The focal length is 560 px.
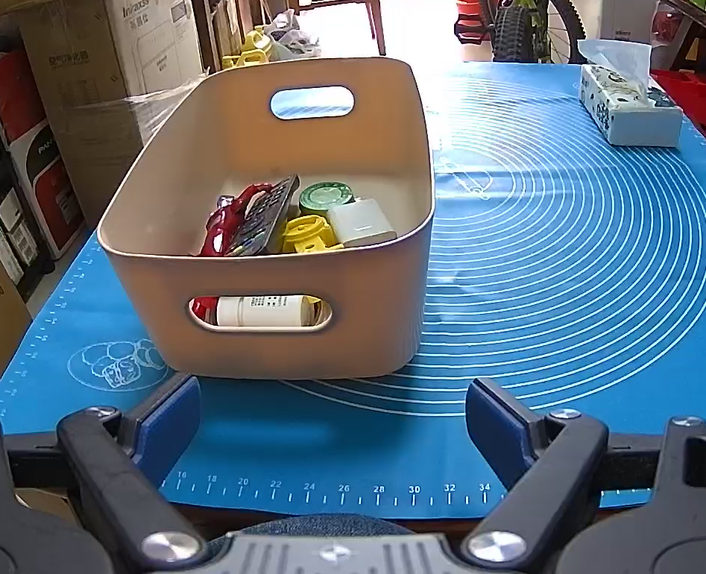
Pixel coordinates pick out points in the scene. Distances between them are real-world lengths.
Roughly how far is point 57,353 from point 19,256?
0.911 metres

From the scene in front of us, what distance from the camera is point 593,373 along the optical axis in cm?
34.2

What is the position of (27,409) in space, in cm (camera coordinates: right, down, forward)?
(-23.7, 9.3, 35.2)

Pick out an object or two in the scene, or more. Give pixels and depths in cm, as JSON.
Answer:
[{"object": "blue mat", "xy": [597, 250], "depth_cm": 43.4}, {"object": "white bottle", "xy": [262, 311], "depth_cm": 36.5}, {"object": "tissue box", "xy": [627, 105], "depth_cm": 53.1}, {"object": "green lid", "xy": [326, 196], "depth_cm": 48.7}, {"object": "white block", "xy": [362, 222], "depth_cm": 43.6}, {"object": "beige basket", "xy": [157, 213], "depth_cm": 39.3}]

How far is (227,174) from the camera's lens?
1.773ft

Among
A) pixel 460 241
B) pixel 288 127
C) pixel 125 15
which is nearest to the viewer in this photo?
pixel 460 241

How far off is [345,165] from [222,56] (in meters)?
1.324

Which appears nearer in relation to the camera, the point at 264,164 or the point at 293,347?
the point at 293,347

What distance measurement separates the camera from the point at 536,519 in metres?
0.066

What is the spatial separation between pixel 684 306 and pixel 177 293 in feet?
1.187

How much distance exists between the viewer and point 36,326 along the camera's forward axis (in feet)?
1.366

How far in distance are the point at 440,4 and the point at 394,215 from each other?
9.042 ft

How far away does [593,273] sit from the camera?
0.415 metres

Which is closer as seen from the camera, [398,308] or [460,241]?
[398,308]

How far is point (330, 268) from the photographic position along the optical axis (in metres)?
0.277

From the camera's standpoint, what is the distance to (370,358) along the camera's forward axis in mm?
336

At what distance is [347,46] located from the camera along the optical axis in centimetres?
224.0

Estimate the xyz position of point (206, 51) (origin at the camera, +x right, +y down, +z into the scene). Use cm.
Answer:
(-39.8, -64.0, 138.9)
